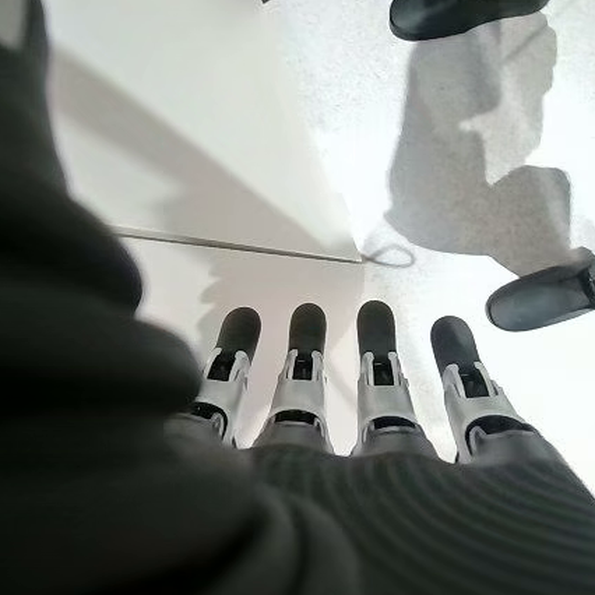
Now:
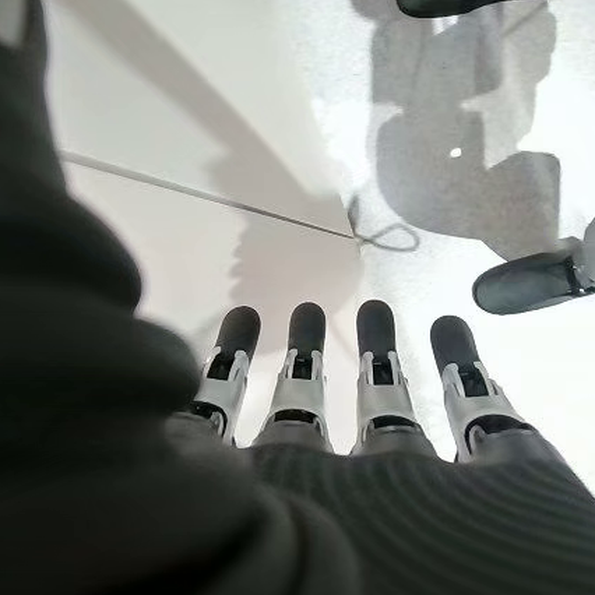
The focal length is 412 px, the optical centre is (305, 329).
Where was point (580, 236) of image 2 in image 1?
[594, 248]
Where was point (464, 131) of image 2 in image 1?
[466, 150]
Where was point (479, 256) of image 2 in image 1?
[490, 272]
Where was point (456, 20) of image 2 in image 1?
[451, 40]
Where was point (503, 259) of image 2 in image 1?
[515, 274]
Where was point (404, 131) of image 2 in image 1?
[405, 153]
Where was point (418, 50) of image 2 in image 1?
[415, 73]
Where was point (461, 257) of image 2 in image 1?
[470, 274]
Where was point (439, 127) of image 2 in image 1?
[441, 147]
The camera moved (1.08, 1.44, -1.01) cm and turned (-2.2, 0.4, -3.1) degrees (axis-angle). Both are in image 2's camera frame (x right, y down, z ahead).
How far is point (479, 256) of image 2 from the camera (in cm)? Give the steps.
Same point in image 1: (490, 272)
Lens distortion: small
Corrected for the turn = (490, 272) rotated by (2.2, -0.4, 3.1) degrees = (491, 266)
Shift in x = 491 - 479 = 12 px
Pixels from centre = 491 - 305 = 186 px
Depth = (focal length * move right - pixels from centre * move ahead) / shift = (412 * 1.08 - 186 * (-1.01)) / 12 = (444.96 - (-187.86)) / 12 = 632.82 / 12 = 52.7 cm
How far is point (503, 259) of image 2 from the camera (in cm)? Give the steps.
Same point in image 1: (515, 274)
Lens distortion: small
Corrected for the turn = (515, 274) rotated by (2.2, -0.4, 3.1) degrees = (516, 269)
Shift in x = 516 - 503 = 13 px
Pixels from centre = 516 - 305 = 211 px
Depth = (focal length * move right - pixels from centre * move ahead) / shift = (412 * 1.08 - 211 * (-1.01)) / 13 = (444.96 - (-213.11)) / 13 = 658.07 / 13 = 50.6 cm
